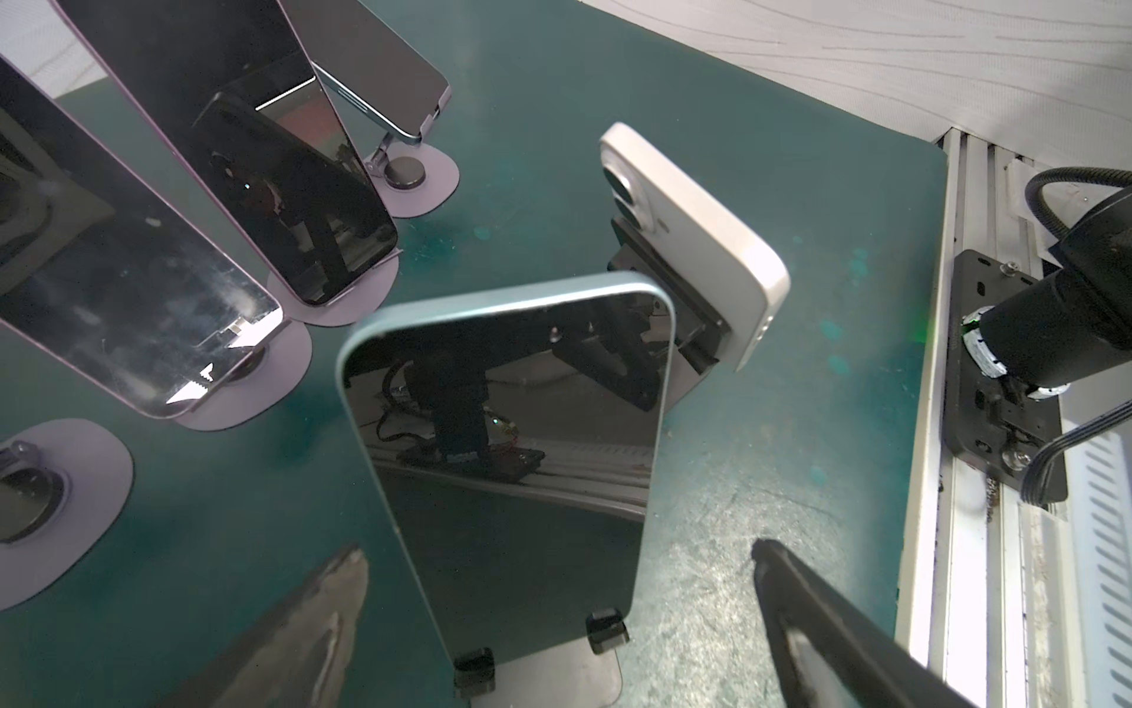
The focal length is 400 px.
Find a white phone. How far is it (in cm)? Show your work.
Position in the image: (725, 261)
Edges: (629, 126), (764, 333)
Apparent span = √((764 − 629)² + (333 − 126)²) = 247 px
True span ≈ 7.1 cm
Distance from the camera = focal length × true span ÷ apparent span = 400 × 7.1 ÷ 247 = 11.5 cm
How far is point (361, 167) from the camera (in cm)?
22.4
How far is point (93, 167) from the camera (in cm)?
16.9
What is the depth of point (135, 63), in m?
0.149
